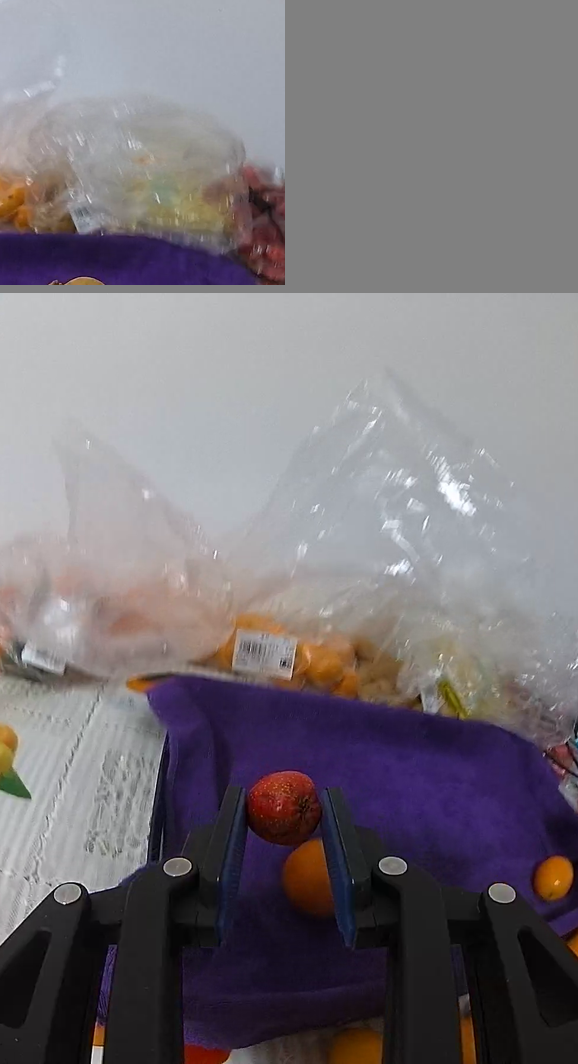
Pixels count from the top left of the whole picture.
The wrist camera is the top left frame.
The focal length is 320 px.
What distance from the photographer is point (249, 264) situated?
26.9cm

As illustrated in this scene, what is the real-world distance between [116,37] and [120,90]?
7.3cm

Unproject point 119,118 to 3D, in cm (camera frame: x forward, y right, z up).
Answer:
(28.9, -2.0, 2.2)

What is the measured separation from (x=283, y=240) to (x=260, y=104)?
0.214 meters

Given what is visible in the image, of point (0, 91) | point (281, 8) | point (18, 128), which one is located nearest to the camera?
point (0, 91)

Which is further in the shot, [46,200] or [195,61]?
[195,61]

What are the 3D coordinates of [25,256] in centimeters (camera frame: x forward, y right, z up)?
(27.5, -11.1, -10.7)

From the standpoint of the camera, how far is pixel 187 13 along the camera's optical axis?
0.395 meters

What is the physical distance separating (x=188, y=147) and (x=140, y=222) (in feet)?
0.290

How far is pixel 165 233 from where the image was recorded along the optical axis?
28.3 cm

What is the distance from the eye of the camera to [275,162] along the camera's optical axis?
18.34 inches

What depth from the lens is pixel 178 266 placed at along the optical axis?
26.2 cm

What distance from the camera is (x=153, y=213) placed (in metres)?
0.286

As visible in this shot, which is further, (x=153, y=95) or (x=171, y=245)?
(x=153, y=95)

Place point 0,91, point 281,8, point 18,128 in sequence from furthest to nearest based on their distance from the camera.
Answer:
point 281,8 > point 18,128 > point 0,91

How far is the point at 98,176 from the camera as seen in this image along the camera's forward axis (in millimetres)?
289

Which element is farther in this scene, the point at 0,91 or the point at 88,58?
the point at 88,58

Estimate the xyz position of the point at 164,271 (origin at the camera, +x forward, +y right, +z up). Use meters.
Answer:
(0.265, 0.022, -0.112)

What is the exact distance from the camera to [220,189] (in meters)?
0.257

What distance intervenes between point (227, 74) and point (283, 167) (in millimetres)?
169

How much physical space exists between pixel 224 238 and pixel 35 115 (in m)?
0.197

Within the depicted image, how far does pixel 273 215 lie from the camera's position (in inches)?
12.17

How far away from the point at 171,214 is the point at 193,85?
209 mm
